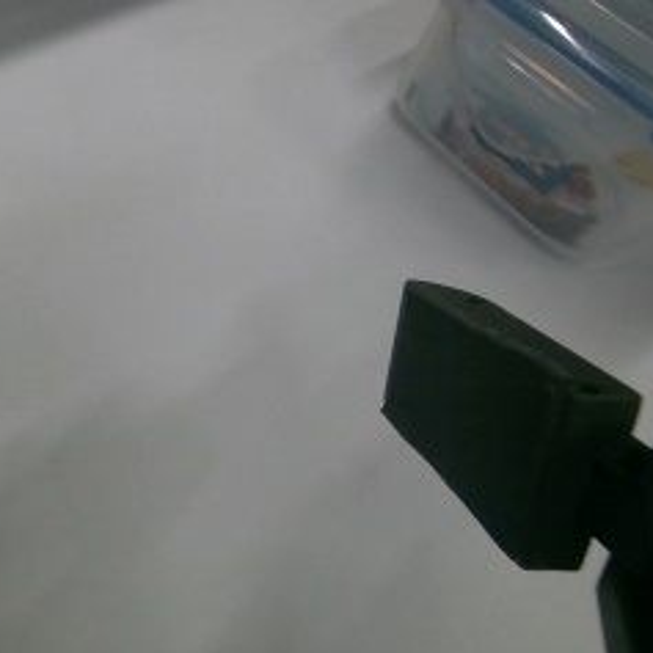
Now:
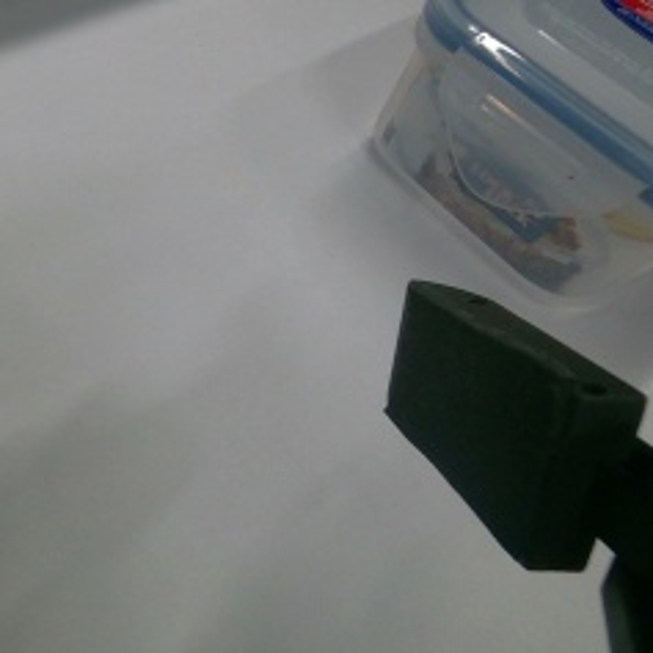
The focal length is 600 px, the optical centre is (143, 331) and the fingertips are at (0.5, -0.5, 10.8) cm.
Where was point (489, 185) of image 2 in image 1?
[505, 136]
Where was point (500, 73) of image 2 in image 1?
[515, 19]
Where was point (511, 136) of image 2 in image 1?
[526, 82]
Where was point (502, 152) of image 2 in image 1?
[518, 100]
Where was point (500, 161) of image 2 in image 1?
[516, 109]
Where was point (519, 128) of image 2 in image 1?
[533, 73]
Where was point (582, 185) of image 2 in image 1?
[595, 129]
